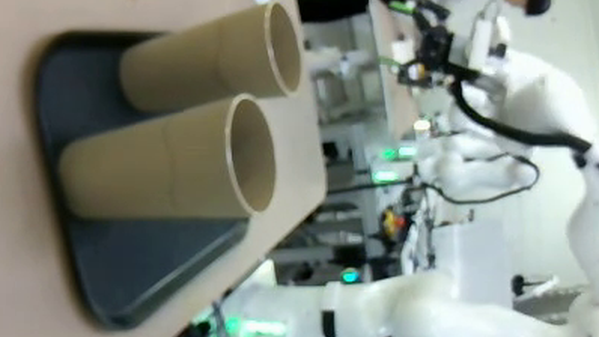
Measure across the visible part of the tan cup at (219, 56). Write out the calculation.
Actual size ~ 17.0 cm
Endpoints: (120, 70), (299, 46)
Size in the image = sqrt((299 - 120)**2 + (70 - 46)**2) = 181 px
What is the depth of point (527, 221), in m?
4.28
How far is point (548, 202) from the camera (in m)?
4.19
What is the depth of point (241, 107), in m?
0.39
